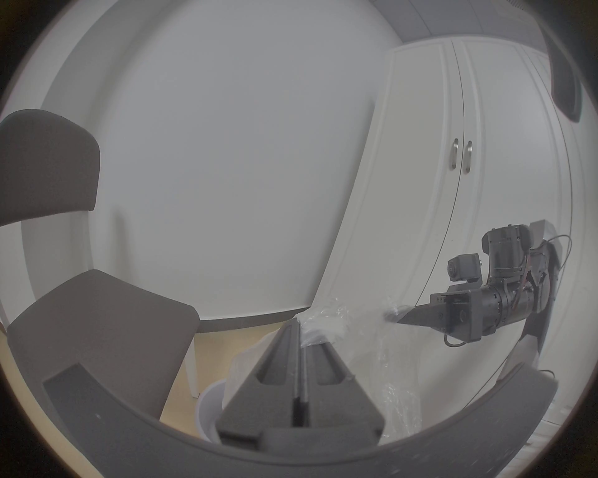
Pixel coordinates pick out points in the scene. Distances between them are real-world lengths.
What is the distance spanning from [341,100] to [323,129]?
9.28 inches

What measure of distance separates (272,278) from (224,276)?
0.25 m

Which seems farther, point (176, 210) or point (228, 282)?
point (228, 282)

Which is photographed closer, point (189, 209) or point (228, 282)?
point (189, 209)

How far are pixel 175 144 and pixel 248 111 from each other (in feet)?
0.97

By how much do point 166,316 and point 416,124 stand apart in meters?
0.94

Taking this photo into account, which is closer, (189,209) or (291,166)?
(189,209)

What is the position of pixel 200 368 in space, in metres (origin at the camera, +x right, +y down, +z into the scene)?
(-0.421, 0.546, 0.495)

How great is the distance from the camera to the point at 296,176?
0.72 m

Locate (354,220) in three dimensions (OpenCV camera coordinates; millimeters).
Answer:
(220, -76, 635)

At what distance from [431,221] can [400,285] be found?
0.731 ft

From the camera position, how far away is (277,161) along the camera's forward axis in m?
0.64

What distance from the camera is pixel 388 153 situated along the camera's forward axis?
0.53m

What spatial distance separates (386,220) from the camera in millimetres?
527

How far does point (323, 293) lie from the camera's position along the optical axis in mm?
700

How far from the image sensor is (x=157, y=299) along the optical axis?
29.0cm

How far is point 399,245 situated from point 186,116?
0.85 m

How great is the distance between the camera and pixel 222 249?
636mm

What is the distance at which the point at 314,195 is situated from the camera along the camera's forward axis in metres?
0.81

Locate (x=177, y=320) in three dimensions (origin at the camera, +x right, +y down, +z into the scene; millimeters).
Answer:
(-260, 172, 267)

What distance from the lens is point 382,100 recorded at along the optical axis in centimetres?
53.7
